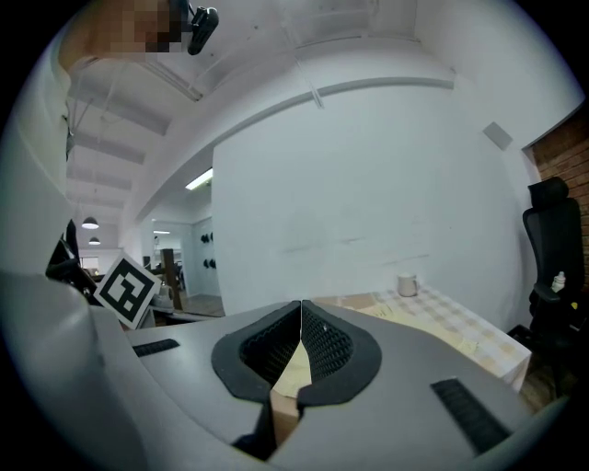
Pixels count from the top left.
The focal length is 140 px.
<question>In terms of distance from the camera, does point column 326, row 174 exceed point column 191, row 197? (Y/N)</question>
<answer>N</answer>
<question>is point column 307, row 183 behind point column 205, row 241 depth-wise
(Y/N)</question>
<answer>N</answer>
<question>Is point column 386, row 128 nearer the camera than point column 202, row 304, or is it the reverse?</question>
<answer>Point column 386, row 128</answer>
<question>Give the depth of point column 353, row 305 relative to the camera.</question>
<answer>54.6 centimeters</answer>
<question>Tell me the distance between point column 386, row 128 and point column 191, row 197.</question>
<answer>363.0 centimeters</answer>
